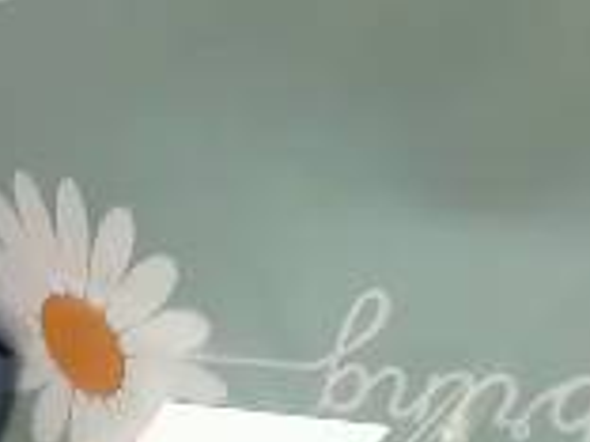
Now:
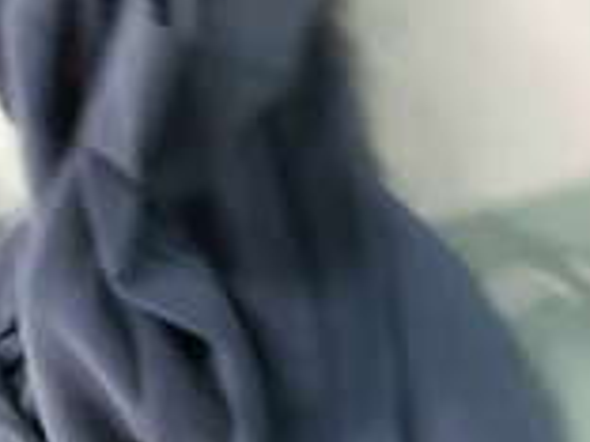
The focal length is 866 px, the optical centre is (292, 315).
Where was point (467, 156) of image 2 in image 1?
out of view
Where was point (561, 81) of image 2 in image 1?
out of view
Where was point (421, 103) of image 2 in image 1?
out of view
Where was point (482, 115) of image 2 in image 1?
out of view
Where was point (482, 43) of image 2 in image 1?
out of view
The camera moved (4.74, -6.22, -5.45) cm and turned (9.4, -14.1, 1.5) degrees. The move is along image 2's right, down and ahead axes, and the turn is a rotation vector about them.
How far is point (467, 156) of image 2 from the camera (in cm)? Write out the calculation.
In image 1: out of view, so can't triangulate
Depth by eye ≈ 19.1 cm
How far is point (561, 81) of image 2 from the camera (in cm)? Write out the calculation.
In image 1: out of view, so can't triangulate
Depth by eye ≈ 16.9 cm
